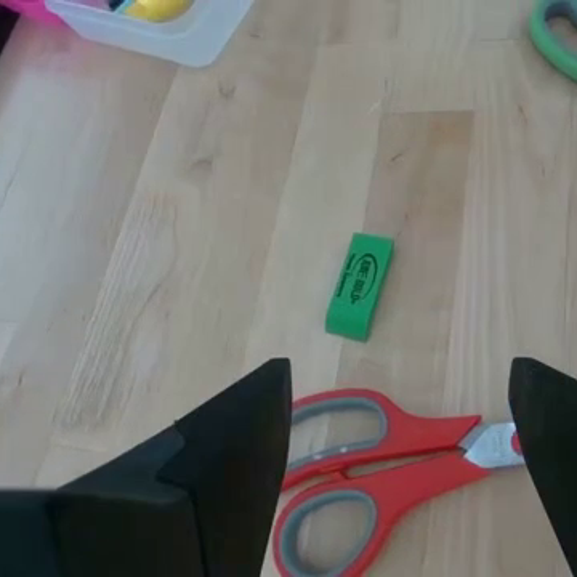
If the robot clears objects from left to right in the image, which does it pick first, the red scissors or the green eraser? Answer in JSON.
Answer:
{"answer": "the green eraser"}
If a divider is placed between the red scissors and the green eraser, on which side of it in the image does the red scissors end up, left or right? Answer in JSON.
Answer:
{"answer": "right"}
